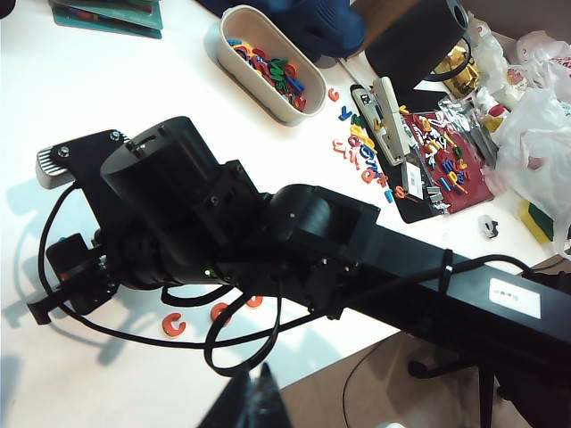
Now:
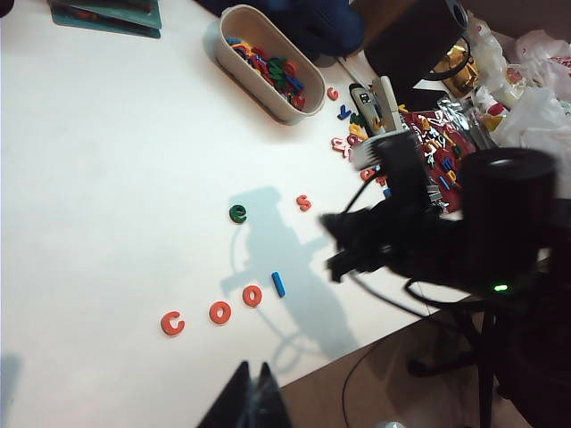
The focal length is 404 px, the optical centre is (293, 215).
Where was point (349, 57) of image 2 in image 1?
[350, 58]
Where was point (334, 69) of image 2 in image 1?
[334, 70]
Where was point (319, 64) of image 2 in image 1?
[320, 65]
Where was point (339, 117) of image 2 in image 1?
[340, 118]
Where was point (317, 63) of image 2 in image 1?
[317, 64]
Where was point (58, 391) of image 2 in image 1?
[58, 392]
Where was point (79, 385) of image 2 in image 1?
[80, 386]
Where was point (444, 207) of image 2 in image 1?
[445, 208]
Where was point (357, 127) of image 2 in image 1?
[358, 128]
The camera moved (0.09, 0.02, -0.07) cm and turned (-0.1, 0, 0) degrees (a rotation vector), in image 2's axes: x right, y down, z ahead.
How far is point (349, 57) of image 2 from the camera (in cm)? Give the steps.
In image 1: (350, 58)
Lens distortion: small
Corrected for the turn = (350, 58) rotated by (0.1, 0, 0) degrees = (350, 57)
Disparity in x = 350 - 349 = 1 px, too small to triangulate
Depth: about 81.1 cm
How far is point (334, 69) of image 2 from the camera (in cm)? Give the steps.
In image 1: (334, 70)
Lens distortion: small
Corrected for the turn = (334, 70) rotated by (0.1, 0, 0) degrees = (334, 69)
Disparity in x = 334 - 334 = 0 px, too small to triangulate
Depth: about 76.7 cm
